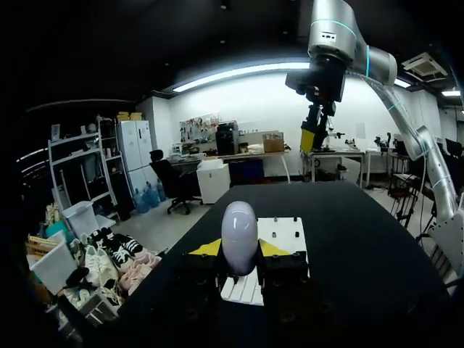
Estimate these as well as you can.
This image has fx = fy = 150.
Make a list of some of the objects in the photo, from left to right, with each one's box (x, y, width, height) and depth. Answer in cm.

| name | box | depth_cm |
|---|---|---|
| black and white sneaker | [115, 234, 33, 25] | 60.3 |
| white refrigerator | [118, 120, 39, 75] | 257.1 |
| blue water bottle | [133, 188, 16, 26] | 239.4 |
| blue water bottle | [144, 181, 16, 27] | 262.2 |
| black office chair | [150, 149, 53, 66] | 231.3 |
| blue water bottle | [157, 178, 9, 24] | 294.3 |
| white cabinet | [196, 164, 35, 40] | 239.1 |
| black coffee machine | [215, 121, 24, 35] | 276.4 |
| white board | [221, 218, 87, 88] | 38.4 |
| cardboard box | [262, 132, 22, 21] | 248.3 |

